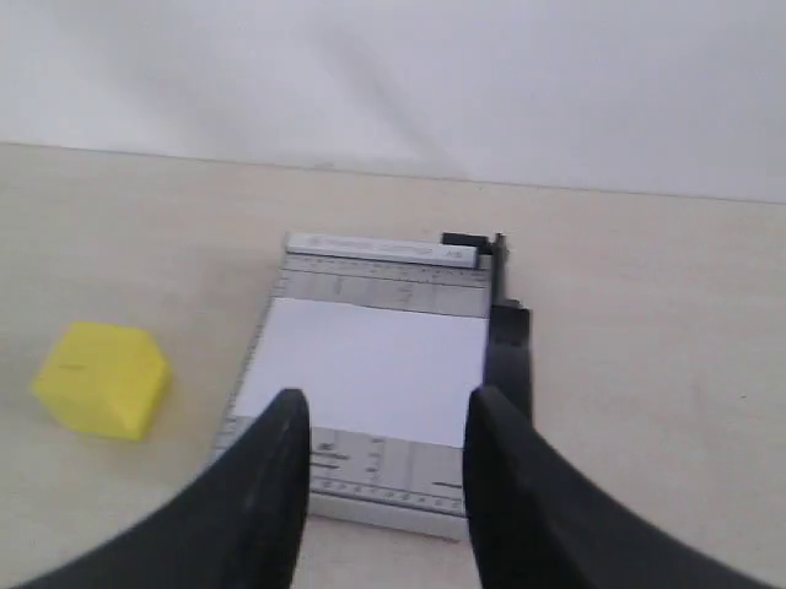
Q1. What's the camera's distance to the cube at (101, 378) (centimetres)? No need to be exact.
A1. about 43 centimetres

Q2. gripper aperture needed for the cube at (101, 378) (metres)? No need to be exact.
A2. about 0.09 metres

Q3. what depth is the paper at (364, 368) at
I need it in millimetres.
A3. about 437 millimetres

